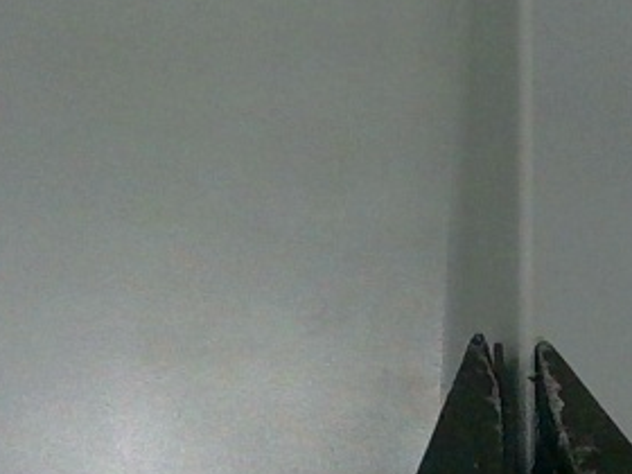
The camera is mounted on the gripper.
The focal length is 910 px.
In the real scene, the point at x=538, y=457 and the point at x=271, y=165 are separated by six centimetres, point to point.
Between the point at x=538, y=457 and the point at x=271, y=165, the one that lies farther from the camera is the point at x=271, y=165.
The point at x=432, y=364 sits eleven centimetres from the camera.
The straight-line distance between the point at x=332, y=470 and the point at x=423, y=16 is seven centimetres.
